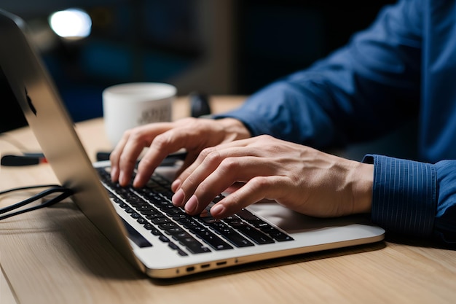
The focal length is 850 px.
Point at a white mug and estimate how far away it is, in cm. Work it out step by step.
Pixel: (135, 106)
Opposite edges: (104, 118), (176, 91)
Span in pixels = sqrt((176 - 104)^2 + (118 - 91)^2) = 77 px
Real span ≈ 9.5 cm
Distance from the camera = focal length * real span / span in pixels = 850 * 9.5 / 77 = 104.9 cm
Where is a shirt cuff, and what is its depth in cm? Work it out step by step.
Pixel: (403, 195)
Opposite edges: (385, 156), (420, 236)
Span in pixels = sqrt((420 - 385)^2 + (236 - 156)^2) = 87 px
Real span ≈ 8.1 cm
Distance from the camera = focal length * real span / span in pixels = 850 * 8.1 / 87 = 79.1 cm
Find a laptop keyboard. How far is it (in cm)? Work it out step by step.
Pixel: (187, 224)
Opposite edges: (101, 181), (292, 239)
Span in pixels = sqrt((292 - 101)^2 + (239 - 181)^2) = 200 px
Real span ≈ 17.7 cm
Distance from the camera = focal length * real span / span in pixels = 850 * 17.7 / 200 = 75.2 cm
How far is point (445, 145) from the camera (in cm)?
111.5
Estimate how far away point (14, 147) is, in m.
1.095
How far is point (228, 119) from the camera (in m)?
1.012
